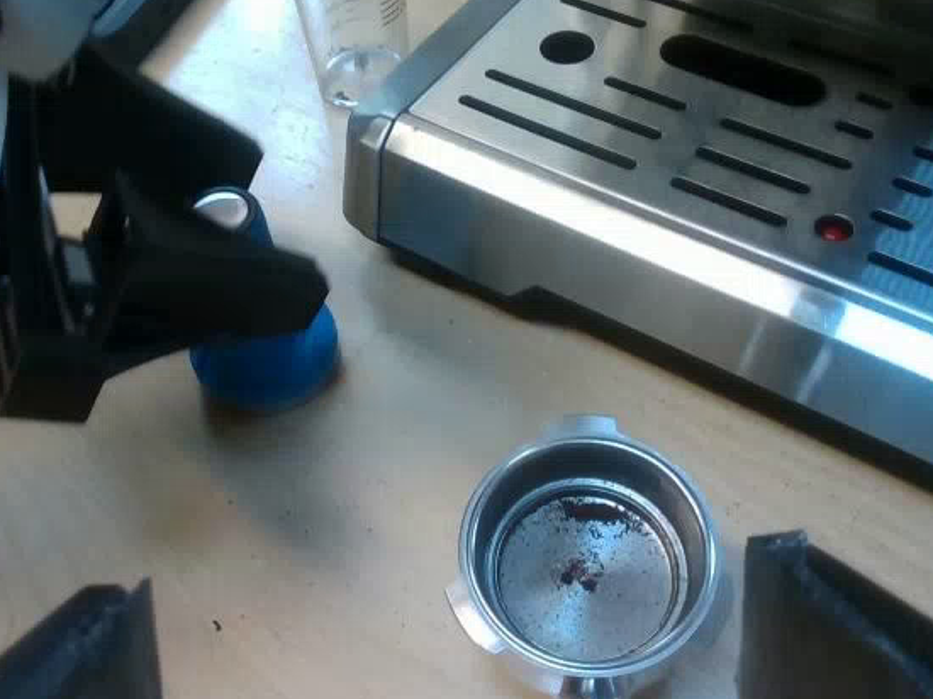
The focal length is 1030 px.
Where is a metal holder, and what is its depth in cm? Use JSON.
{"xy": [587, 553], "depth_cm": 25.9}
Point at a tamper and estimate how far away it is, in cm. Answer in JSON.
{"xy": [270, 350], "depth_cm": 33.3}
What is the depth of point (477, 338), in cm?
36.1
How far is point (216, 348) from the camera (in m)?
0.333
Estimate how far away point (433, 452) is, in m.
0.335
